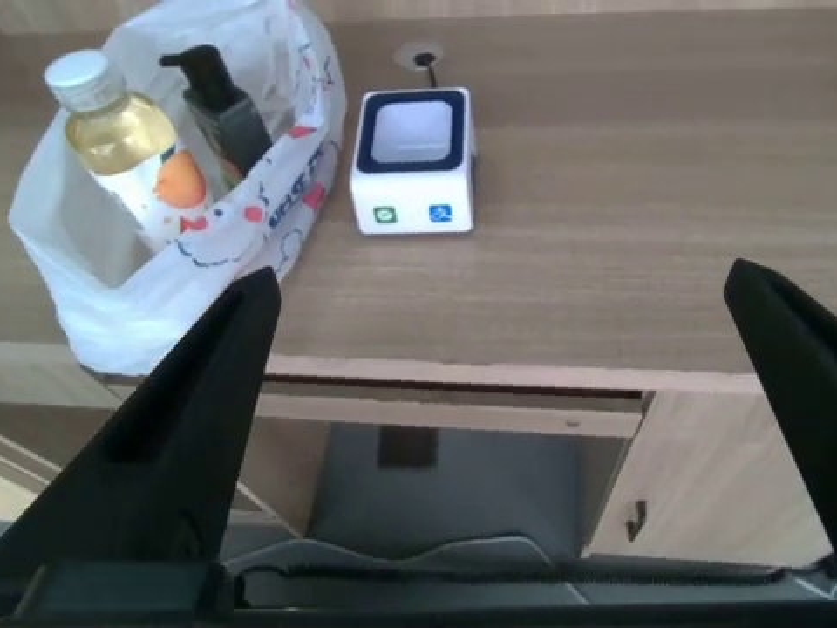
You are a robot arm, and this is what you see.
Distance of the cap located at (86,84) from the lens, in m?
0.330 m
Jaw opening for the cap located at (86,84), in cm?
3.8 cm
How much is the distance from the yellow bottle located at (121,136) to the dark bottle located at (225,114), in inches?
4.0 in
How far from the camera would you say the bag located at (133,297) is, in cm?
34.4 cm
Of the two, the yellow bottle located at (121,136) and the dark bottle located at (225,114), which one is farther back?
The dark bottle
